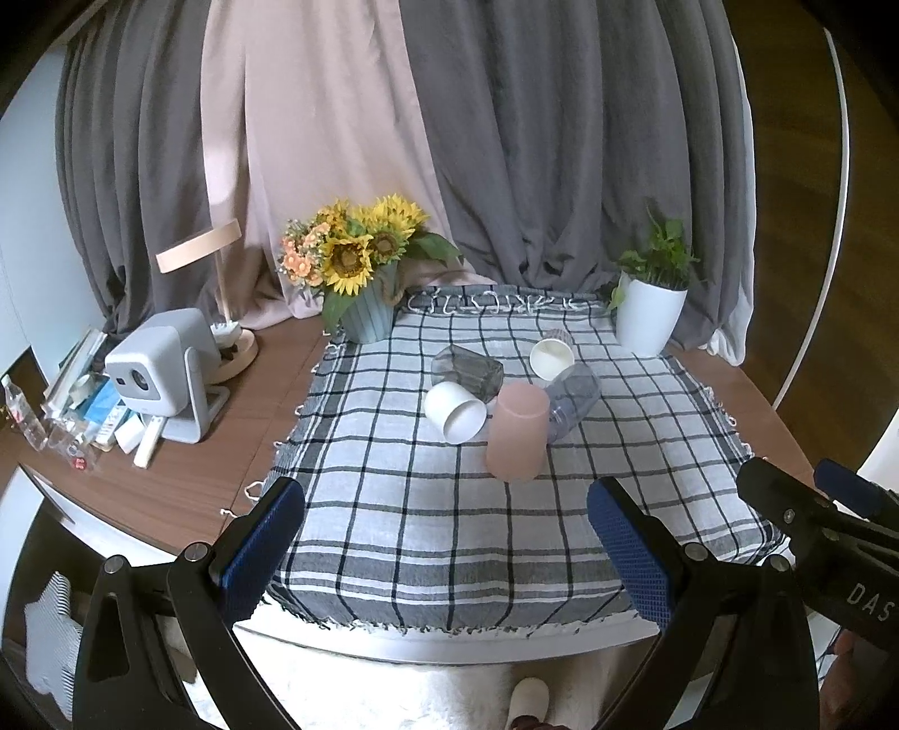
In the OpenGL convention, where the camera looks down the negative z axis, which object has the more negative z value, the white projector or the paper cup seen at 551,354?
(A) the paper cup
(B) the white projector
A
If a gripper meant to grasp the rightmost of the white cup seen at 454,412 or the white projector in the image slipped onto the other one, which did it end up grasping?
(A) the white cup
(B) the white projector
B
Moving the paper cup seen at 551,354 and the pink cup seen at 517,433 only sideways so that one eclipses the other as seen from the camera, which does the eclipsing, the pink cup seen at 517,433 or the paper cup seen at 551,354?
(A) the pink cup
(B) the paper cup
A
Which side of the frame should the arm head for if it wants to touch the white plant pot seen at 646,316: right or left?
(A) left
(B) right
B
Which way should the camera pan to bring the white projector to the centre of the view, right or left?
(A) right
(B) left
B
